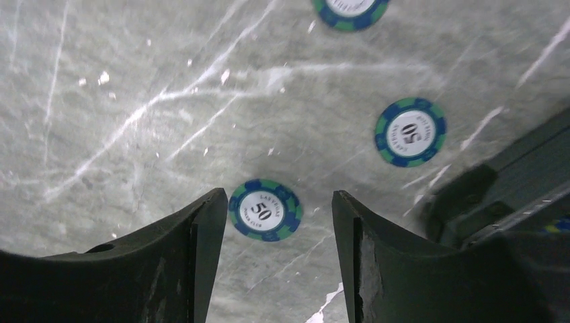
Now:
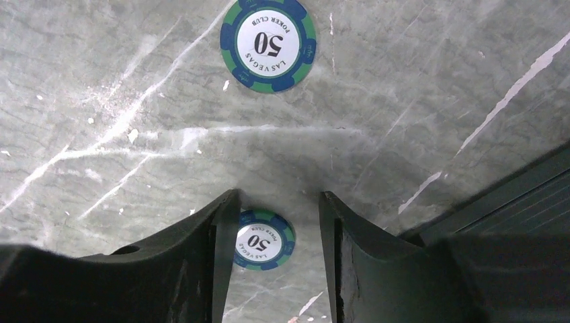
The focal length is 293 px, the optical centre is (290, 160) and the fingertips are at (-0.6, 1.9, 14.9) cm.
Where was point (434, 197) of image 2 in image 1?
[495, 132]
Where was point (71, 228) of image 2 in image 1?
[159, 170]
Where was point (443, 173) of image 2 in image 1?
[504, 107]
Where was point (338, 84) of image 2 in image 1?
[410, 23]
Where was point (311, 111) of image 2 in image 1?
[385, 49]
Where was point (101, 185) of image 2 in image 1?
[190, 125]
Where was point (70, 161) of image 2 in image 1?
[166, 103]
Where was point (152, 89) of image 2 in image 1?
[246, 32]
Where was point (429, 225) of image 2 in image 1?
[490, 161]
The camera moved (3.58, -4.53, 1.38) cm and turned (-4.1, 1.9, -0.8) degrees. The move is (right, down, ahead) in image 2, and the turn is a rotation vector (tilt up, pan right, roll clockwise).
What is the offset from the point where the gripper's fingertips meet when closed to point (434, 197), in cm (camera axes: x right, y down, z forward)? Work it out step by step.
Match in image 1: (495, 132)
Lens distortion: small
Without the rotation = (495, 132) rotated by (4.1, -1.9, 0.8) degrees = (483, 114)
Shift in y = 114 - 197 = -83 px
Pixels from centre = 114 - 160 = -46 px
Depth = (focal length * move down - pixels from centre * move ahead) / shift = (293 * (-4.53) - (-46) * 1.38) / (-83) = (-1327.29 - (-63.48)) / (-83) = -1263.81 / (-83) = 15.2 cm
Right of the camera = (x - centre x) * depth / focal length = (434 - 290) * 15.2 / 293 = 7.5 cm
Down from the camera = (y - centre y) * depth / focal length = (197 - 160) * 15.2 / 293 = 1.9 cm
From the fingertips = (right, down, depth) - fingertips = (7.5, 1.9, 15.2) - (-0.6, 1.9, 14.9) = (8.1, 0.0, 0.3) cm
Is that point where the fingertips would close? no
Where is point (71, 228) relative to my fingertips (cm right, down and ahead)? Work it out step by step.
Match in image 1: (159, 170)
Lens distortion: small
Without the rotation = (159, 170) rotated by (4.1, -1.9, 0.8) degrees = (147, 147)
Shift in y = 147 - 228 = -81 px
Pixels from centre = 147 - 160 = -13 px
Depth = (focal length * move down - pixels from centre * move ahead) / shift = (293 * (-4.53) - (-13) * 1.38) / (-81) = (-1327.29 - (-17.94)) / (-81) = -1309.35 / (-81) = 16.2 cm
Right of the camera: about -12.3 cm
Down from the camera: about 3.8 cm
From the fingertips = (right, down, depth) - fingertips = (-12.3, 3.8, 16.2) - (-0.6, 1.9, 14.9) = (-11.7, 1.9, 1.3) cm
Is that point where the fingertips would close? no
